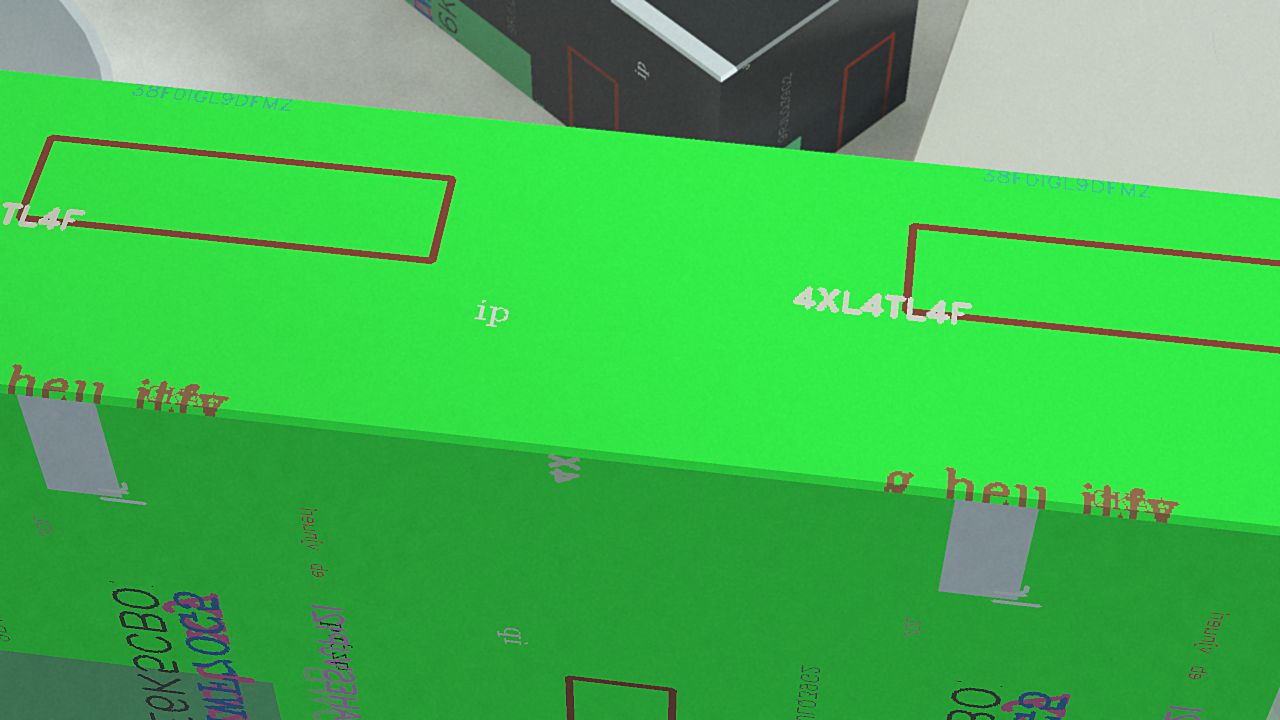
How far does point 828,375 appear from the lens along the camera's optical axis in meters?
0.302

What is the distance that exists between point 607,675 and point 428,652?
1.00 inches

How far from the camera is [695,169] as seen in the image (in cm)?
32.3

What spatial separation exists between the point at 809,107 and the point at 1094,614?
37.1 cm

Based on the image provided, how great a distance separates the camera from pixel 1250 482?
29.2 cm

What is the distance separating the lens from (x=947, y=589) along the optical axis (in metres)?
0.306

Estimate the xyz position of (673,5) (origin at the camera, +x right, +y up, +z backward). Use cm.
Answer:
(0.9, 9.4, -63.6)

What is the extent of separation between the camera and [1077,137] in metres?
0.660

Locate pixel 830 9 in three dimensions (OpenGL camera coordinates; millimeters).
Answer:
(51, 93, -638)

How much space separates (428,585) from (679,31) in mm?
331

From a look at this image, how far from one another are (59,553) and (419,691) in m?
0.055

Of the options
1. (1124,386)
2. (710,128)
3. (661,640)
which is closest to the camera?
(1124,386)

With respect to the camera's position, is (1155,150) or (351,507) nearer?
(351,507)

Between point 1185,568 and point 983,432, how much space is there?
30mm

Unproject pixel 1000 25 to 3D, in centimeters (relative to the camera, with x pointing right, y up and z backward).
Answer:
(10.3, 9.6, -68.7)

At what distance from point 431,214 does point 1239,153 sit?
390 millimetres

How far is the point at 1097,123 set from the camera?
0.663 metres

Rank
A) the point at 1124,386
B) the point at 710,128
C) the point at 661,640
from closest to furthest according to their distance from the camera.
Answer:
1. the point at 1124,386
2. the point at 661,640
3. the point at 710,128

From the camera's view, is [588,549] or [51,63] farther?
[51,63]

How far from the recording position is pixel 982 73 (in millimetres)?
675

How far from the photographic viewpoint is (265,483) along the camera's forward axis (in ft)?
1.012

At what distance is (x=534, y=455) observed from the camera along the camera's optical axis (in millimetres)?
296
